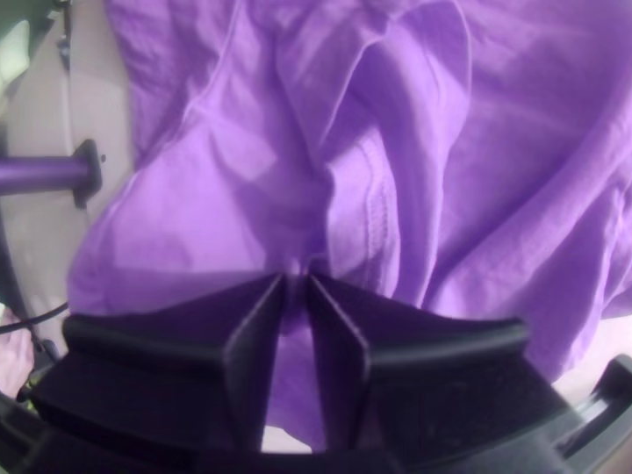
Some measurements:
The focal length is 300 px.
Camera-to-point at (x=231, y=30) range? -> Around 4.8 inches
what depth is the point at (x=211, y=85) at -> Around 5.1 inches
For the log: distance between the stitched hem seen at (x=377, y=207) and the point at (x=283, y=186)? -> Around 1.8 inches
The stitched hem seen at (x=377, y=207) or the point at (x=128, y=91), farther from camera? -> The point at (x=128, y=91)
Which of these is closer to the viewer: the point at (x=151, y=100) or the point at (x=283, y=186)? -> The point at (x=283, y=186)
